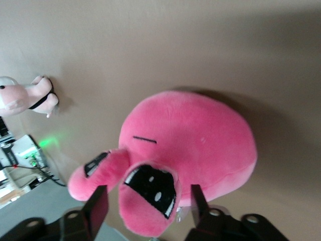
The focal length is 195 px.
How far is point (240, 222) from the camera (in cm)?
10.5
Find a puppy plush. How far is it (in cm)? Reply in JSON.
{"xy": [25, 96], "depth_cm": 56.2}
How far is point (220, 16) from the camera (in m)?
0.224
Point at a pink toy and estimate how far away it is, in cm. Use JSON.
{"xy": [190, 145], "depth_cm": 20.5}
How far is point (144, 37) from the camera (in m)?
0.308
